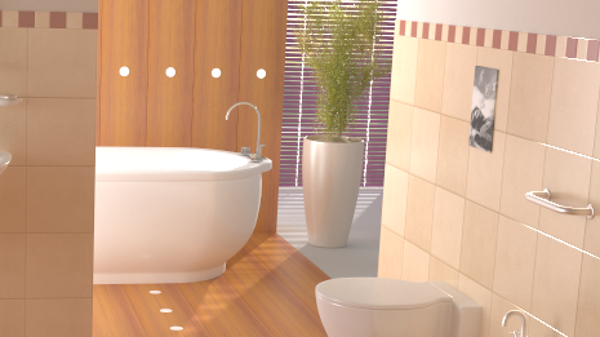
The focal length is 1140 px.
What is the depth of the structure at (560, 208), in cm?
333.9
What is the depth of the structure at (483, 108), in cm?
388.8
